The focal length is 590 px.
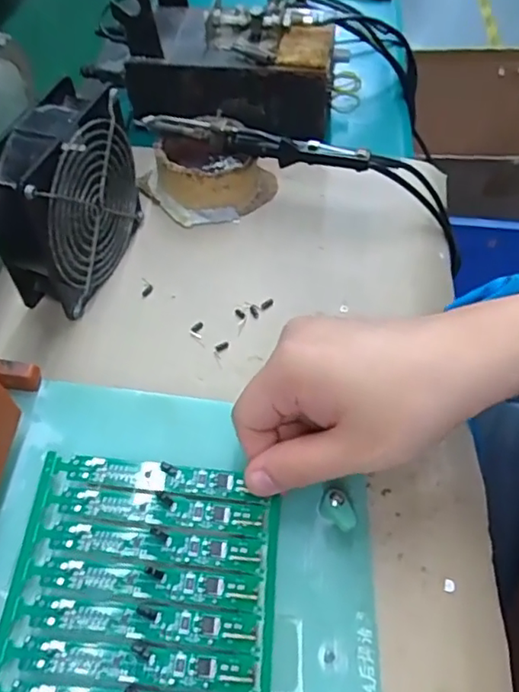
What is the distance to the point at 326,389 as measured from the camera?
0.27 meters

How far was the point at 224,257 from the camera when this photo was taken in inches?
17.77

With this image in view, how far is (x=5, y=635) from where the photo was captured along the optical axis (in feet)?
0.84

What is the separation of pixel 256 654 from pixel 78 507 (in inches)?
4.26

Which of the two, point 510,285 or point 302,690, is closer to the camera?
point 302,690

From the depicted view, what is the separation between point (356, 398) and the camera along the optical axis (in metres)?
0.27

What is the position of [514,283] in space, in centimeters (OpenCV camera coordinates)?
(13.5, -3.3, 31.5)

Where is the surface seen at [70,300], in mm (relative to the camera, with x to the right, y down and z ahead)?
(-131, -32, 403)

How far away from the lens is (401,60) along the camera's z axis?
589 millimetres

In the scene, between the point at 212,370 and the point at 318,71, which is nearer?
the point at 212,370

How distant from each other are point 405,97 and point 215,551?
498 mm

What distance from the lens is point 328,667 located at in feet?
0.90

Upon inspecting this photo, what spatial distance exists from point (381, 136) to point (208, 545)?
16.78 inches

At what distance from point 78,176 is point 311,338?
0.630 ft

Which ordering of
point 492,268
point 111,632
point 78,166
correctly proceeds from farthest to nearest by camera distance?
1. point 492,268
2. point 78,166
3. point 111,632

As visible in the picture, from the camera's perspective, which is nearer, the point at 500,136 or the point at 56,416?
the point at 56,416

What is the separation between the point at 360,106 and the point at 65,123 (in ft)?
1.08

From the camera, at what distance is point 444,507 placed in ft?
1.08

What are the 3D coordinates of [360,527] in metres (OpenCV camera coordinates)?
(0.054, 0.097, 0.317)

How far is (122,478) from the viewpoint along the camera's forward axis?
0.981 ft

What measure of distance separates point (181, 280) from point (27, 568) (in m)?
0.23

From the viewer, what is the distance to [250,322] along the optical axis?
41.1 cm

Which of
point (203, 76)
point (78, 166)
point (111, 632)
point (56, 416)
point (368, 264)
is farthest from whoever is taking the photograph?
point (203, 76)
